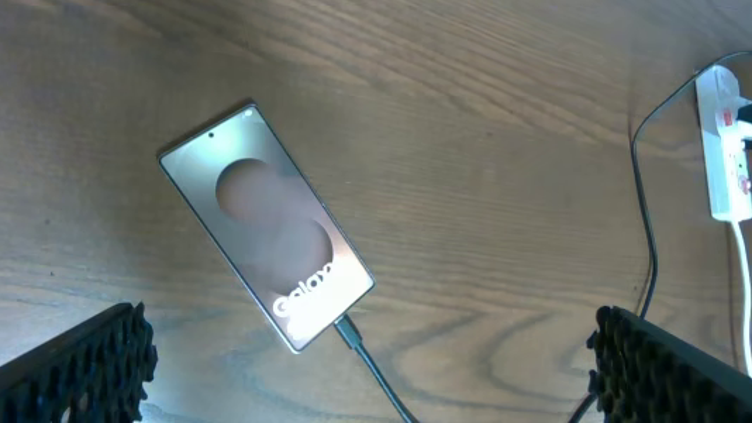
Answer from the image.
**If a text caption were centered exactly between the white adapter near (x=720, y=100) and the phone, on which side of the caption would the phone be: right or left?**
Left

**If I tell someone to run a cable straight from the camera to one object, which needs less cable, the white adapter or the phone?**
The phone

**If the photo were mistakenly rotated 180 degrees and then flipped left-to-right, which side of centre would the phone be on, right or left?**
Left

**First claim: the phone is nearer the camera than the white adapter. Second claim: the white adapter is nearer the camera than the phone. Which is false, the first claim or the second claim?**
The second claim

